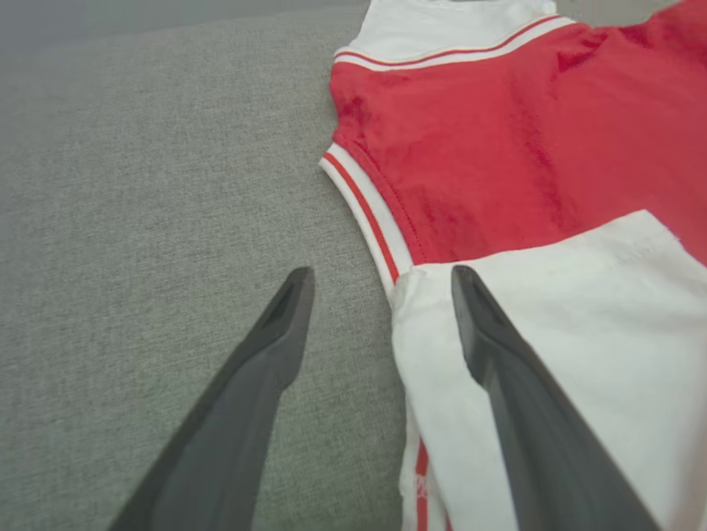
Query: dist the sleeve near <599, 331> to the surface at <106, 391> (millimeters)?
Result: Approx. 184 millimeters.
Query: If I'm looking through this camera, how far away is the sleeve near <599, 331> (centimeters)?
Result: Approx. 13.3 centimeters.
